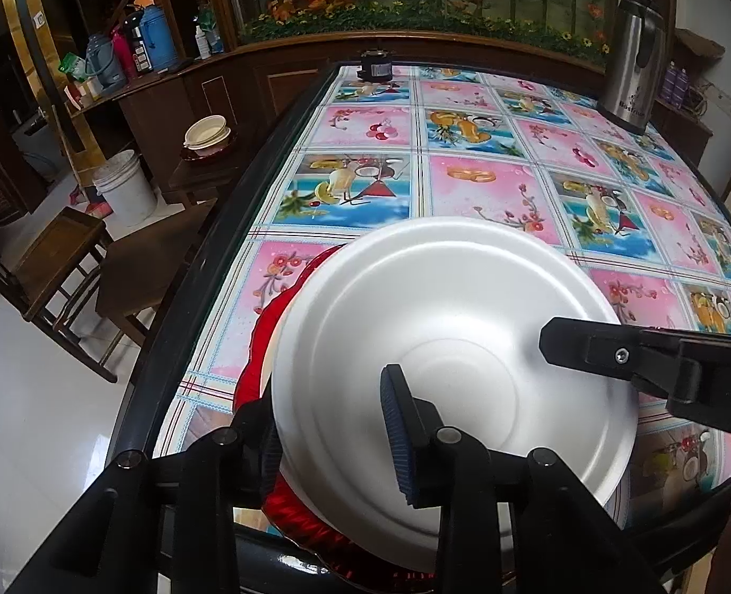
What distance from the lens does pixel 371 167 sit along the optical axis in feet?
1.089

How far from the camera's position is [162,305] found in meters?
0.242

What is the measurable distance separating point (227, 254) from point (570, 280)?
25.5 centimetres

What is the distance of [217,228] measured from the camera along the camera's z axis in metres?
0.286

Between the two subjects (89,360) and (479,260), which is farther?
(89,360)

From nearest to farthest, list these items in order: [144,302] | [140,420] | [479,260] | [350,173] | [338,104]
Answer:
[479,260], [140,420], [350,173], [338,104], [144,302]

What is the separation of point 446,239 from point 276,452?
10.4 cm

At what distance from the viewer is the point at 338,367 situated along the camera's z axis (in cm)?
11.6

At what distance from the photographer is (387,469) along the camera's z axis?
0.358 feet

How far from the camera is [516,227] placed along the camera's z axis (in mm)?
273

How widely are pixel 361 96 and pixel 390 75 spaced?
107 millimetres

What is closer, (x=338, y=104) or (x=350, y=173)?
(x=350, y=173)

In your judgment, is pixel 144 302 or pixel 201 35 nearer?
pixel 144 302

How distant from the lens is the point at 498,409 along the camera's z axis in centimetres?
13.1

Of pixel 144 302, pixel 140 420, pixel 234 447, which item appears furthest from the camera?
pixel 144 302

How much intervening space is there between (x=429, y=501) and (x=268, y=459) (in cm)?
4.2

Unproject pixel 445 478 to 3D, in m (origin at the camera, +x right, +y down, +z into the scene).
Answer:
(0.020, 0.043, 0.067)

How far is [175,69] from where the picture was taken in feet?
3.165

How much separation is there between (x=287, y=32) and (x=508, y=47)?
0.908 m

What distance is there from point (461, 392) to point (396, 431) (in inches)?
2.21

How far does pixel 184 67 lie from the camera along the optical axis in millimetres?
994

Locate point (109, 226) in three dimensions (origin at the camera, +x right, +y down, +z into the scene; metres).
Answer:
(-1.538, -0.421, 1.497)

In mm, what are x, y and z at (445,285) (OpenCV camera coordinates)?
(35, -5, 141)
